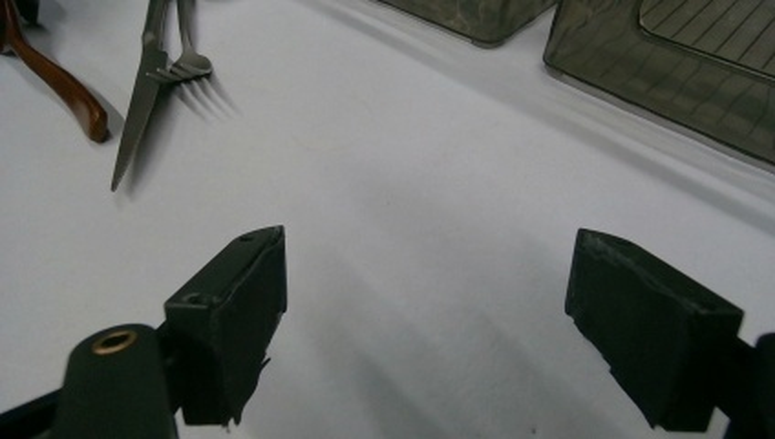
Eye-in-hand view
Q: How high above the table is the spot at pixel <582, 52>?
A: About 17 millimeters.
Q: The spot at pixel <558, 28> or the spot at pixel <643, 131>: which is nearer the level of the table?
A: The spot at pixel <643, 131>.
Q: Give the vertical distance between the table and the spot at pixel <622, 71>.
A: About 16 millimeters.
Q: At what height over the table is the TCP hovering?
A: About 26 millimeters.
